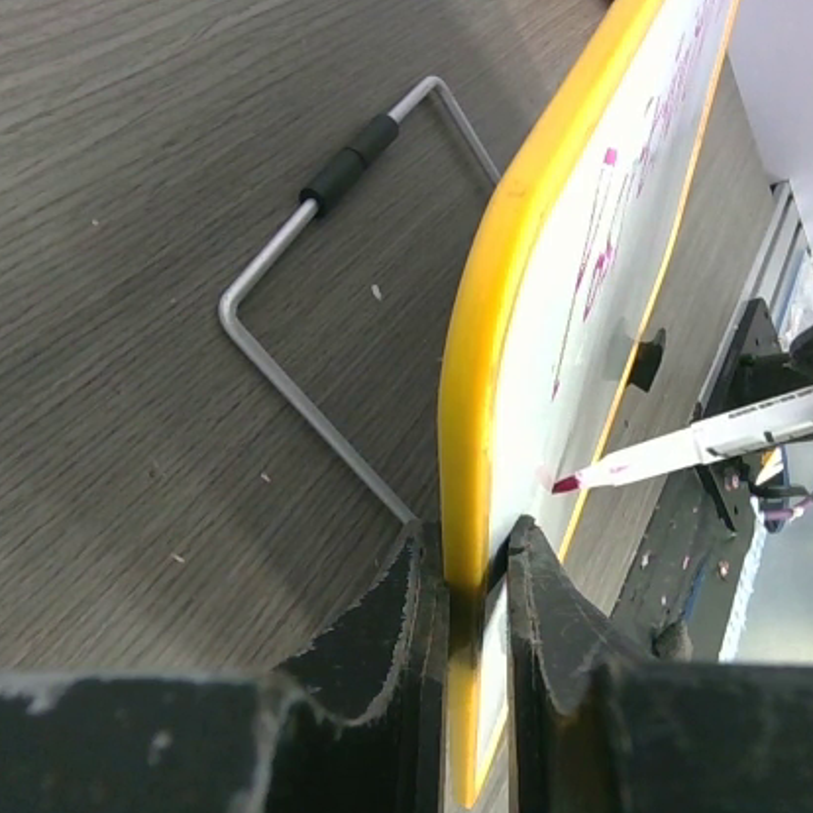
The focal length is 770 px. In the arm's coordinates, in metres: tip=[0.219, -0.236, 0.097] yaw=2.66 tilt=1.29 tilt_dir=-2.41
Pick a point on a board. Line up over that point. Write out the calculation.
Board: at (542, 254)
Spot straight below the gripper: (219, 566)
Error right in the picture ~ -0.047 m, ignoring height (the point only appears right of the landing spot because of the viewpoint)
Error up in the picture ~ 0.024 m
Picture right, in the arm's axes = (cos(yaw), sin(yaw)) = (cos(2.66), sin(2.66)) = (-0.886, 0.463)
Picture up, in the arm's axes = (-sin(yaw), cos(yaw)) = (-0.463, -0.886)
Move = error right * picture right + error up * picture up = -0.047 * (-0.886, 0.463) + 0.024 * (-0.463, -0.886) = (0.031, -0.043) m
Goal = tip + move = (0.219, -0.236) + (0.031, -0.043) = (0.250, -0.279) m
Distance to move = sqrt(0.031**2 + (-0.043)**2) = 0.053 m
Lined up before the move (within 0.02 m)? 0.053 >= 0.02, so no
